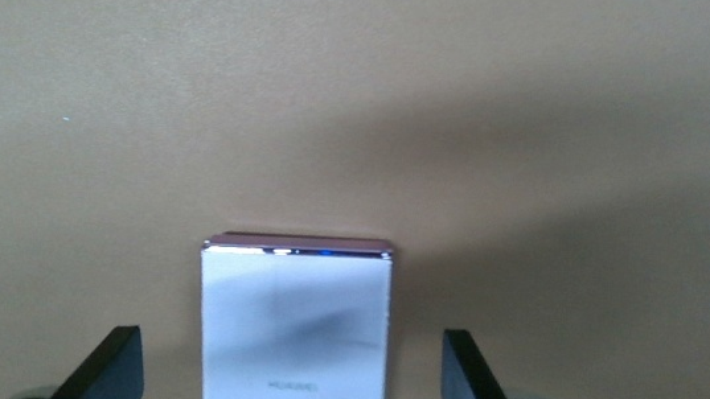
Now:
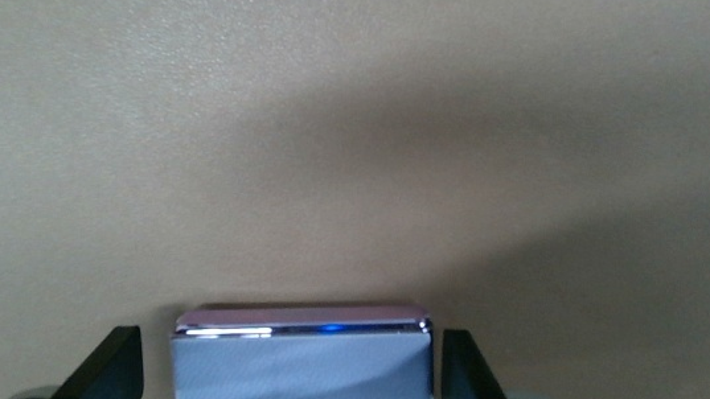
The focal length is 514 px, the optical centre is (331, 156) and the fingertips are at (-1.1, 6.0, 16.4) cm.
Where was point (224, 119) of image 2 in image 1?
[251, 95]
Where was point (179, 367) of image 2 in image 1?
[206, 272]
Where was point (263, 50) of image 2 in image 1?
[284, 46]
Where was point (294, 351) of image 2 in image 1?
[293, 267]
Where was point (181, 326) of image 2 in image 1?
[210, 242]
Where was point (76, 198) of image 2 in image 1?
[135, 146]
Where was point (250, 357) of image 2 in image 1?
[260, 269]
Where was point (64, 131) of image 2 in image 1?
[130, 95]
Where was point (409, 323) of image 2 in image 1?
[376, 252]
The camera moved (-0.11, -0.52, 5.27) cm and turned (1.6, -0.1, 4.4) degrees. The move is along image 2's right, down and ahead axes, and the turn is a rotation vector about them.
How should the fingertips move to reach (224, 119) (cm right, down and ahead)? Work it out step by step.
Same point in image 1: (251, 95)
Lens distortion: small
With the camera's turn undone = (251, 95) rotated by (-1.6, 0.1, -4.4) degrees = (248, 116)
Parallax in x = 248 - 224 = 24 px
Pixels from centre = 248 - 331 = -83 px
Depth = (focal length * move right - pixels from centre * move ahead) / parallax = (514 * (-0.11) - (-83) * 5.27) / 24 = (-56.54 - (-437.41)) / 24 = 380.87 / 24 = 15.9 cm
Right of the camera = (x - centre x) * depth / focal length = (224 - 331) * 15.9 / 514 = -3.3 cm
Down from the camera = (y - centre y) * depth / focal length = (119 - 156) * 15.9 / 514 = -1.1 cm
From the fingertips = (right, down, depth) - fingertips = (-3.3, -1.1, 15.9) - (-1.1, 6.0, 16.4) = (-2.2, -7.1, -0.5) cm
If I closed now, would that point be between the fingertips? no
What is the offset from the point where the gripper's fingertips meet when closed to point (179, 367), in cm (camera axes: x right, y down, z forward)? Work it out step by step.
Same point in image 1: (206, 272)
Lens distortion: small
With the camera's turn undone = (206, 272) rotated by (-1.6, 0.1, -4.4) degrees = (216, 296)
Parallax in y = 296 - 367 = -71 px
Pixels from centre = 296 - 156 = 140 px
Depth = (focal length * move down - pixels from centre * move ahead) / parallax = (514 * (-0.52) - 140 * 5.27) / (-71) = (-267.28 - 737.8) / (-71) = -1005.08 / (-71) = 14.2 cm
Right of the camera = (x - centre x) * depth / focal length = (179 - 331) * 14.2 / 514 = -4.2 cm
Down from the camera = (y - centre y) * depth / focal length = (367 - 156) * 14.2 / 514 = 5.8 cm
From the fingertips = (right, down, depth) - fingertips = (-4.2, 5.8, 14.2) - (-1.1, 6.0, 16.4) = (-3.1, -0.2, -2.2) cm
If I closed now, would that point be between the fingertips? maybe
